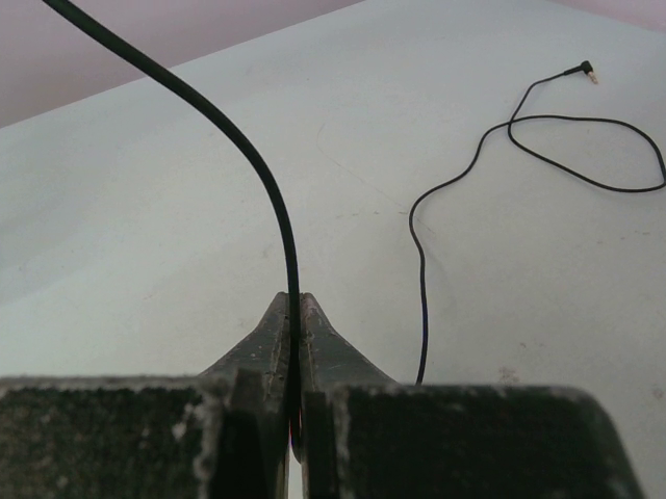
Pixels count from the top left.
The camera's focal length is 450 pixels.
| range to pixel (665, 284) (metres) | 0.282 |
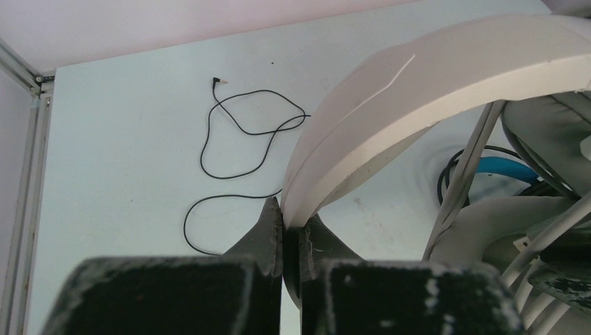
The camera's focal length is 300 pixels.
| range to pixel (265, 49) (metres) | 0.633 |
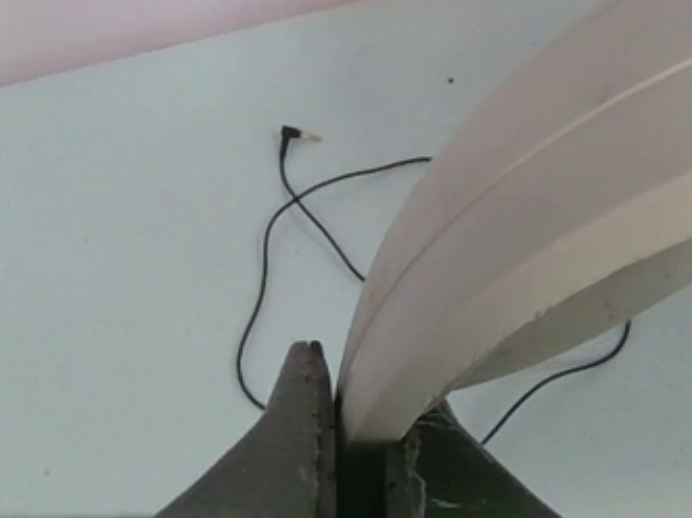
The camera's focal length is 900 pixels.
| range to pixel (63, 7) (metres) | 0.678 |
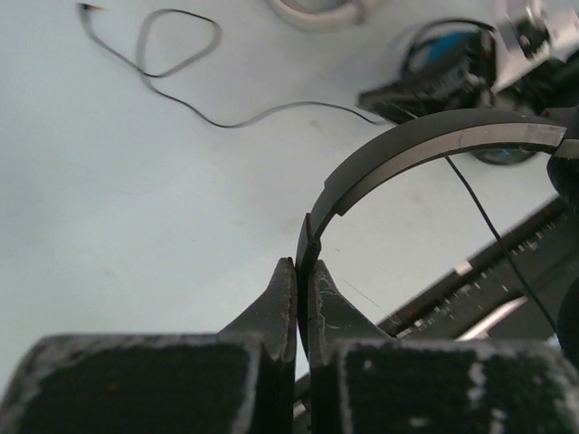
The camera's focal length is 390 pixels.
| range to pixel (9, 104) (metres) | 0.523 |
